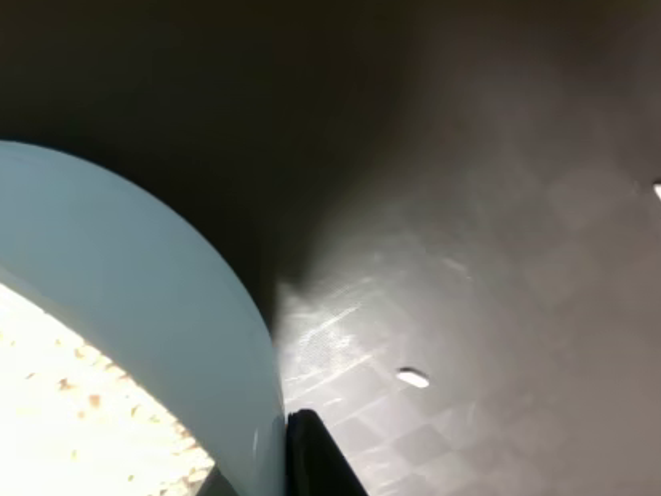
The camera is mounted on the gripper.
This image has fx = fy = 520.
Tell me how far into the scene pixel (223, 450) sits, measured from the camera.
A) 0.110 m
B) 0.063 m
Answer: B)
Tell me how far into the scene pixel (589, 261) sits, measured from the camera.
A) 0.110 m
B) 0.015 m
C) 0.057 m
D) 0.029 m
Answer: A)
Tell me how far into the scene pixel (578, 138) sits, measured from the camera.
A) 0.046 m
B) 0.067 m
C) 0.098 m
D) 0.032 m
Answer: C)
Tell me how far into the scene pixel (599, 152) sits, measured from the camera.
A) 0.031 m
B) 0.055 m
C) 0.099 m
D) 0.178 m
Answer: C)
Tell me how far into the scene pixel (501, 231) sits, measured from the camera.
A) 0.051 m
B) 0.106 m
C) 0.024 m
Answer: B)
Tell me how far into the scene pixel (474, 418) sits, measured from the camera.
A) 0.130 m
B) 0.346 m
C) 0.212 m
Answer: A)
